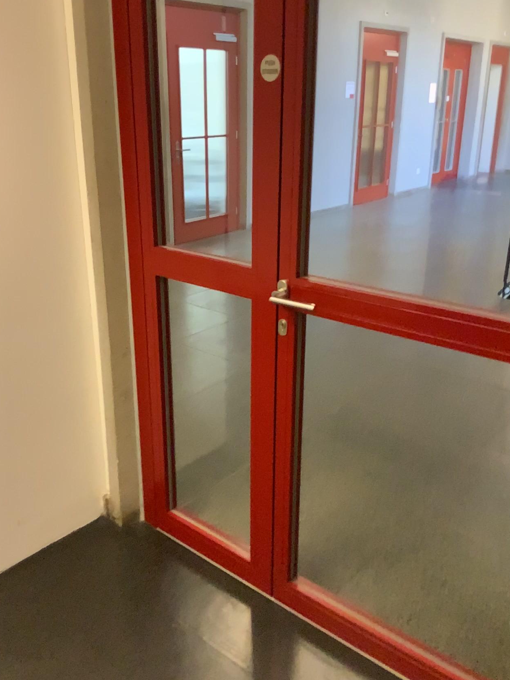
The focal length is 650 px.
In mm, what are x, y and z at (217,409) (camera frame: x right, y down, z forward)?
(-184, 341, 3176)

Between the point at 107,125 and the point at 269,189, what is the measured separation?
0.63 m

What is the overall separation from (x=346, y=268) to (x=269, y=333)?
3.02 metres

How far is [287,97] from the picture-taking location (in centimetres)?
156

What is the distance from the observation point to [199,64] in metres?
2.37

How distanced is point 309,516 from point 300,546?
22 cm

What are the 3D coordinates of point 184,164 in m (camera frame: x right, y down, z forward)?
(-0.27, -0.67, 2.46)

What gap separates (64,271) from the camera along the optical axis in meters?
2.14

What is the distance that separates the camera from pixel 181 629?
1978mm

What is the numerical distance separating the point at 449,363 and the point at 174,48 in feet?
8.50

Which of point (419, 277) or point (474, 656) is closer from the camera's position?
point (474, 656)

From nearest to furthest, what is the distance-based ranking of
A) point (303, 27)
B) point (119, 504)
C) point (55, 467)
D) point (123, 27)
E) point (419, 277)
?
point (303, 27) → point (123, 27) → point (55, 467) → point (119, 504) → point (419, 277)

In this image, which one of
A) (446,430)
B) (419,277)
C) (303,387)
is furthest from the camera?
(419,277)

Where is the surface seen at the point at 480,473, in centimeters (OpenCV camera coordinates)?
(99, 58, 286)

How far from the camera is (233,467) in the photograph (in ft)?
9.36

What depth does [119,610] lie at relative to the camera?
6.70 ft

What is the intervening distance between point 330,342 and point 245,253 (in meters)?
2.59

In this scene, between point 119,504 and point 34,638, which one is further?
point 119,504

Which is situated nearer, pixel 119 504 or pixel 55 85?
pixel 55 85

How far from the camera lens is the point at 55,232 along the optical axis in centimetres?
208

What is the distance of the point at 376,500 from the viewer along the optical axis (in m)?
2.65

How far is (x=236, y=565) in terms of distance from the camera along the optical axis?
218 centimetres

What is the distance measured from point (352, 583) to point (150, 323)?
1.11 metres
